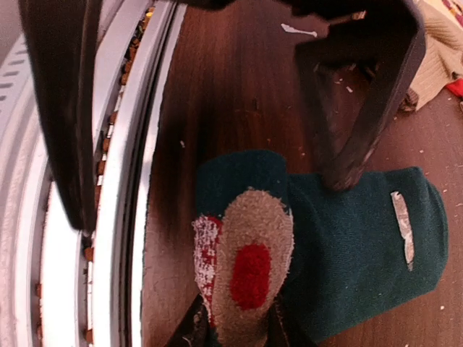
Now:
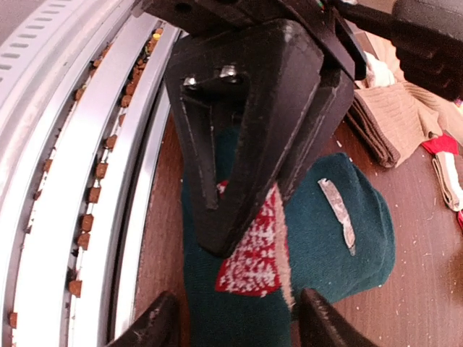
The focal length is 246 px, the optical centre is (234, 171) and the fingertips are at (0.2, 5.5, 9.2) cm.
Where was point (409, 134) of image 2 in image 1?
[430, 76]
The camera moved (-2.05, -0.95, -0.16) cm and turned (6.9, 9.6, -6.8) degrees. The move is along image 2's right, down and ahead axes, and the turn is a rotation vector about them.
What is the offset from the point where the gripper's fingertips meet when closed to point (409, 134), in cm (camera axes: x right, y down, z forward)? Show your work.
Match in image 1: (430, 76)
Lens distortion: too large to triangulate
Estimated depth: about 22.6 cm
Right of the camera: about 19.5 cm
Down from the camera: about -4.2 cm
Offset = (right, down, depth) - fingertips = (19.5, -4.2, 22.6) - (0.2, 5.5, 9.2) = (19.3, -9.7, 13.4) cm
Between the fingers? no
